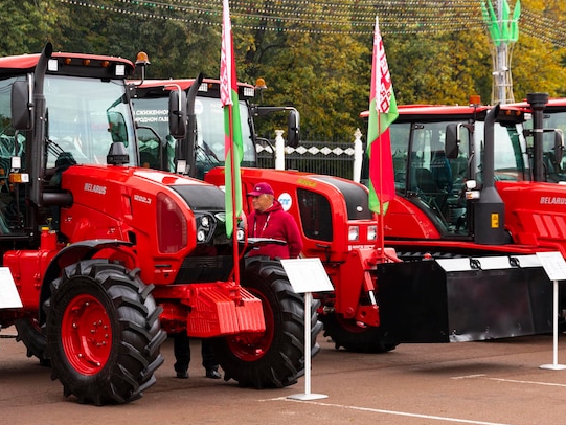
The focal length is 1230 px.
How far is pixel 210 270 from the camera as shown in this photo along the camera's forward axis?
36.1 feet

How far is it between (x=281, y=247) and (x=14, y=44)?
64.0ft

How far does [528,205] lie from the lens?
15.7 meters

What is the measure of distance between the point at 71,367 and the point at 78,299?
1.89 feet

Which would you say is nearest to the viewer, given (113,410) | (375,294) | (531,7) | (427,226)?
(113,410)

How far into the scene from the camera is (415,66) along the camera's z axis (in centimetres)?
4219

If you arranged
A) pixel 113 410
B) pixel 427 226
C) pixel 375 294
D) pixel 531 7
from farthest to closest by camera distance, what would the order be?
pixel 531 7 > pixel 427 226 > pixel 375 294 > pixel 113 410

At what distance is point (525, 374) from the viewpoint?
12577mm

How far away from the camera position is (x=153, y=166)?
15.7m

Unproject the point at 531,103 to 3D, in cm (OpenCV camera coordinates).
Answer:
(324, -142, 1608)

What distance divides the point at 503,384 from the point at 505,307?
59.8 inches

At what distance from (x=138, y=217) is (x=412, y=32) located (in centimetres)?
3177

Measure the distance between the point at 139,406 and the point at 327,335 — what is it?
16.5 feet

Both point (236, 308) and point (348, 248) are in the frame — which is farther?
point (348, 248)

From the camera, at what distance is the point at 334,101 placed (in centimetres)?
3996

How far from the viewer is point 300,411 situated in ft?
32.6

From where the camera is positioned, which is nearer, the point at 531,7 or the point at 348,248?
the point at 348,248

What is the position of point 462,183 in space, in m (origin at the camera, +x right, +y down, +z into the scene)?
(2.32, -0.37, 15.92)

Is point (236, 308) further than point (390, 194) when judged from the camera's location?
No

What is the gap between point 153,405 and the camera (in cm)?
1021

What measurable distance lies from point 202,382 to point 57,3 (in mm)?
22962

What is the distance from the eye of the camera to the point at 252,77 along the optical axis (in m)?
38.7

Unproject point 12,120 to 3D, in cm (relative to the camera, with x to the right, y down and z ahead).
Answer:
(-238, -80, 1079)
